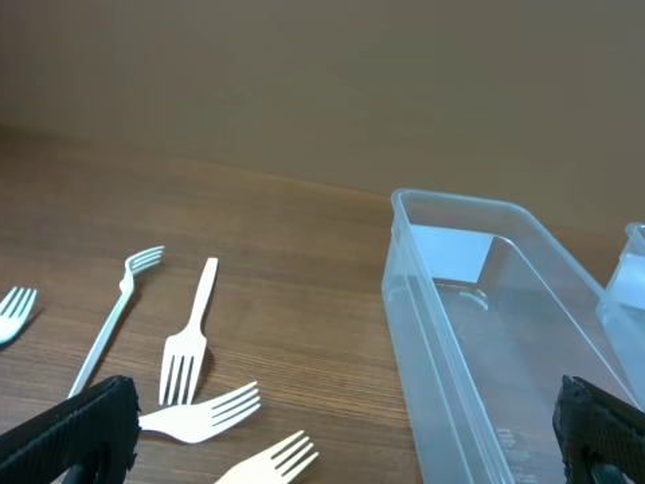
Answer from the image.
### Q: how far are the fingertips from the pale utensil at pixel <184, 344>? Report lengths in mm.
~253 millimeters

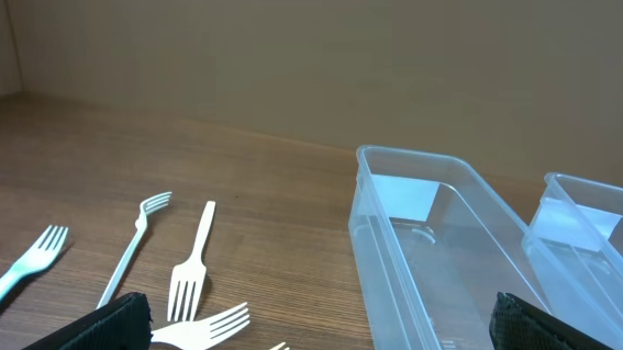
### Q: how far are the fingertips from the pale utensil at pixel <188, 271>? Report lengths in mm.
~258 millimeters

